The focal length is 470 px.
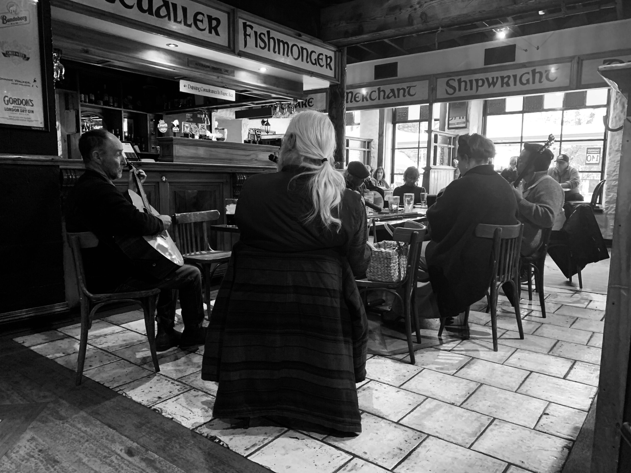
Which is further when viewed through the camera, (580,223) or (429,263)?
(580,223)

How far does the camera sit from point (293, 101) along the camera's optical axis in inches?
286

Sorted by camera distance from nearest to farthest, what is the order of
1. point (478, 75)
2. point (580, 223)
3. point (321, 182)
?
point (321, 182)
point (580, 223)
point (478, 75)

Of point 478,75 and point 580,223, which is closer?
point 580,223

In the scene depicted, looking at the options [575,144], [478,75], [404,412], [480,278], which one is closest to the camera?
[404,412]

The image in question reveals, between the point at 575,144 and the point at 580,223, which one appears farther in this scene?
the point at 575,144

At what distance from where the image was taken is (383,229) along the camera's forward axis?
14.9 ft

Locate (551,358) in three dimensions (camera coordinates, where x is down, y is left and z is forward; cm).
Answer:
(76, -148, 296)

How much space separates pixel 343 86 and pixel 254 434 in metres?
5.10

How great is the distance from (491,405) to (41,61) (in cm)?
355

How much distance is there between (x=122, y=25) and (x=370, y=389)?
3.44 meters

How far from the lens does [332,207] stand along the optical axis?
1911 millimetres

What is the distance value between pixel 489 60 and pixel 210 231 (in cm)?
574

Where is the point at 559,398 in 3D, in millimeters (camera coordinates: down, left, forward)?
(823, -1242, 2401)

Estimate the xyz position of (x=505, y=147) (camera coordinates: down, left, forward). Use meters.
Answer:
(-2.22, -4.75, 11.78)

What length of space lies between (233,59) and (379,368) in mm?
4409

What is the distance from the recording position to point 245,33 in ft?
15.9

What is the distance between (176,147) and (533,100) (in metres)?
9.40

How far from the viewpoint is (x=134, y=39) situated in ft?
17.4

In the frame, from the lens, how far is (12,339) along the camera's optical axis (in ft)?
10.4

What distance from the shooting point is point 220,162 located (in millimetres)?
5332

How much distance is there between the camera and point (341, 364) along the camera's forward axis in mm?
1986

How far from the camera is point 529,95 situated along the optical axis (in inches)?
343
